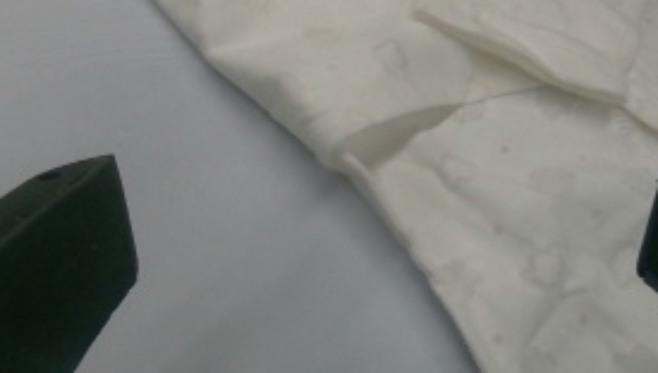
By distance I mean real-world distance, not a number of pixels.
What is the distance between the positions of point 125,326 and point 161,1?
0.390 ft

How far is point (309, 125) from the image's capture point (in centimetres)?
16.2

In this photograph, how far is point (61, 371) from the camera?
7.0 centimetres

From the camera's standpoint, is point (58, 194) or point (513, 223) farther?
point (513, 223)

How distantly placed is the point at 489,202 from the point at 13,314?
0.144 metres

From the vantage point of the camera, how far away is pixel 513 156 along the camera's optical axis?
186 mm

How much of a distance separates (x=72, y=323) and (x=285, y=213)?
0.334ft

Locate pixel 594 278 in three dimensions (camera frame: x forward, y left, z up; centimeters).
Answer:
(16.6, -8.8, -3.0)

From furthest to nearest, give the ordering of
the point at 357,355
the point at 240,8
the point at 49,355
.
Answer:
the point at 240,8
the point at 357,355
the point at 49,355

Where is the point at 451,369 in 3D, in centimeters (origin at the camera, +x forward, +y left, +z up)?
(15.3, -3.7, -5.6)

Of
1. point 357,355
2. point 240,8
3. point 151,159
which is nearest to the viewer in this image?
point 357,355

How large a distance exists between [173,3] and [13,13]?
58 millimetres

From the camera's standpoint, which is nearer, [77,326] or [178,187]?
[77,326]

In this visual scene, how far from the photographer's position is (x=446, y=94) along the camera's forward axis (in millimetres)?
187

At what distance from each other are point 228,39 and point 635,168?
0.502 feet

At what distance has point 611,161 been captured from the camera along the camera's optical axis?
0.607 feet

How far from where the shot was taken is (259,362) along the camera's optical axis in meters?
0.150

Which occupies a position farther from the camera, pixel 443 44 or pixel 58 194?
pixel 443 44

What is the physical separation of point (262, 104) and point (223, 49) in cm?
2.5

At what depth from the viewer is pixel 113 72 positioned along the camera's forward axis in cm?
18.9

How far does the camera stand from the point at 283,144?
183 mm

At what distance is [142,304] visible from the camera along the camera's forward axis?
6.05 inches

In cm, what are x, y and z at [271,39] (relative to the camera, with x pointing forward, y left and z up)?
(19.0, 2.0, 5.2)
